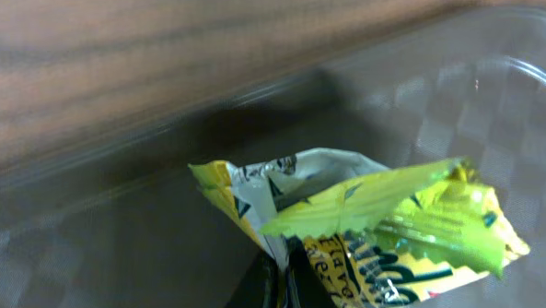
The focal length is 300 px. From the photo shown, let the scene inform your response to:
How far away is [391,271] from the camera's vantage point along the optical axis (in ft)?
0.234

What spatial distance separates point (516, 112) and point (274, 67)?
0.091 meters

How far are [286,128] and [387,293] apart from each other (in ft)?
0.196

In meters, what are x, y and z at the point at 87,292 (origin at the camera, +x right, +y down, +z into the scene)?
(-0.059, 0.044, 0.095)

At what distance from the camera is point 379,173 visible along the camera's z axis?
0.077 metres

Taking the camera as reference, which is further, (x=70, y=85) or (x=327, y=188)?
(x=70, y=85)

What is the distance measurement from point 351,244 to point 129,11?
0.115 m

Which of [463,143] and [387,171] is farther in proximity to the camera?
[463,143]

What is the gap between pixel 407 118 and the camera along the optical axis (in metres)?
0.108

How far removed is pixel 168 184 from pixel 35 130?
0.052 meters

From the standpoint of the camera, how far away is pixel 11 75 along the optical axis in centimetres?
11.0

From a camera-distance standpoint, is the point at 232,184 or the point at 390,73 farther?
the point at 390,73

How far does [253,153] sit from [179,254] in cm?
4.2

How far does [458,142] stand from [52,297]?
0.479ft

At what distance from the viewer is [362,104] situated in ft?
0.356

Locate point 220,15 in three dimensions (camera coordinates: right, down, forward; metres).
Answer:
(-0.020, -0.054, 0.116)

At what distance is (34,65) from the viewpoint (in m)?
0.110

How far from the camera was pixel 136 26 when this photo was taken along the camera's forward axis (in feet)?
0.375

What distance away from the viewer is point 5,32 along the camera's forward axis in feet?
0.368

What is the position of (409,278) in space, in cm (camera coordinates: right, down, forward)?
(3.3, 3.0, 7.0)

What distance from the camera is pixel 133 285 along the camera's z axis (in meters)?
0.096
